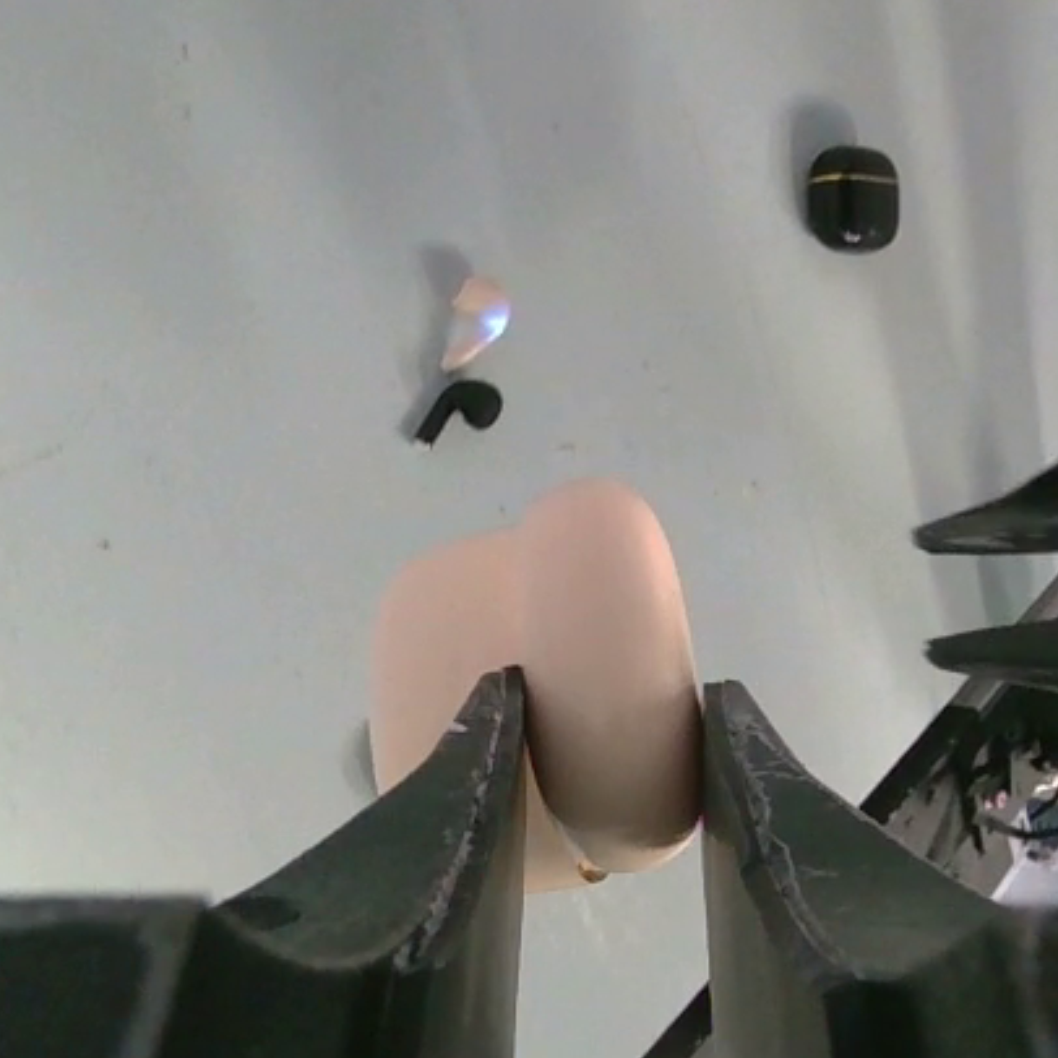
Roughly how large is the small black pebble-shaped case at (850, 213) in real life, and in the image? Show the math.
Actual size ≈ 4.4 cm
Endpoints: (850, 147), (850, 251)
Size in the image = 251 - 147 = 104 px
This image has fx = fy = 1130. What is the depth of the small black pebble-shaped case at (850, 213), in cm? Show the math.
Distance from the camera = focal length · actual size / size in the image = 1130 · 4.4 / 104 = 47.8 cm
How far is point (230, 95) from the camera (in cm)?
29.6
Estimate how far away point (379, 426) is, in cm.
33.8
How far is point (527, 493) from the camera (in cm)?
38.4
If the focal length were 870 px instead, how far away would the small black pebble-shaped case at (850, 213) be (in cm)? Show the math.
Distance from the camera = focal length · actual size / size in the image = 870 · 4.4 / 104 = 36.8 cm
